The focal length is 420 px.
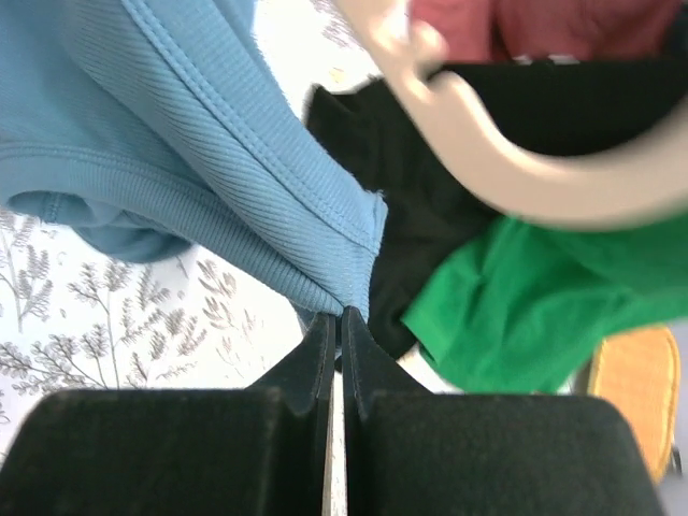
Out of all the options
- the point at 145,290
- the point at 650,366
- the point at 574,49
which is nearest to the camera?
the point at 145,290

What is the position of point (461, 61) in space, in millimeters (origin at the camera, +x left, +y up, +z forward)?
(-94, 161, 336)

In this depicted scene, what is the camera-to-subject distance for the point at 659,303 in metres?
0.38

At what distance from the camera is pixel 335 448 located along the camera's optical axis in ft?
0.34

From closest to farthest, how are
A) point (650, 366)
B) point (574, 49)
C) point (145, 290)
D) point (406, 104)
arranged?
point (406, 104)
point (145, 290)
point (574, 49)
point (650, 366)

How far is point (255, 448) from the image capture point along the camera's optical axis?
0.03 m

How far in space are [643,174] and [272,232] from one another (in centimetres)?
9.8

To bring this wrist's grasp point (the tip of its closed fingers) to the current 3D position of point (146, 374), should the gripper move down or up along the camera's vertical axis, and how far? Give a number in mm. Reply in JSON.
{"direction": "down", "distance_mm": 46}

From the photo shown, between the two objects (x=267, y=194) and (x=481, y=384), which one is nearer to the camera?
(x=267, y=194)

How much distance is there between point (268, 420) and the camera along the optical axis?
0.03 metres

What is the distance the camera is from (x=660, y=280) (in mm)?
259

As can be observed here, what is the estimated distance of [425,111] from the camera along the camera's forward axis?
0.11m

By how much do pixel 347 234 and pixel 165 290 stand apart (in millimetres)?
153

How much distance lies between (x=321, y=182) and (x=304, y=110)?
0.597 ft

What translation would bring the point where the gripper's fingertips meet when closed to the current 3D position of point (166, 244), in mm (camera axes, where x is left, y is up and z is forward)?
(103, 30, 97)

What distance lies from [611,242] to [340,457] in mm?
261

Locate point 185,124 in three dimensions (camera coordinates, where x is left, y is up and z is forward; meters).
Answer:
(0.045, 0.039, 0.118)

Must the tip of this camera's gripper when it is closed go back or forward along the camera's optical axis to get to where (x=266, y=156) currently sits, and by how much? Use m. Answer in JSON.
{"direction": "back", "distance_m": 0.026}

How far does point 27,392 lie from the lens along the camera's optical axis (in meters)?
0.21

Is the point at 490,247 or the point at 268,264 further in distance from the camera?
the point at 490,247

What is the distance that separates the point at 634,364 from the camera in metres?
0.51

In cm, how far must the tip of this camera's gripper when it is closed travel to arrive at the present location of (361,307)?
0.8

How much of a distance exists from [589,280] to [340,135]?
235 millimetres

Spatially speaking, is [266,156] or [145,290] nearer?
[266,156]

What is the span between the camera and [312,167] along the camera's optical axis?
5.33 inches

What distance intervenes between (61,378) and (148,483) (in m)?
0.24

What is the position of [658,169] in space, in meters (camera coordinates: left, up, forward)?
(-0.074, 0.022, 0.098)
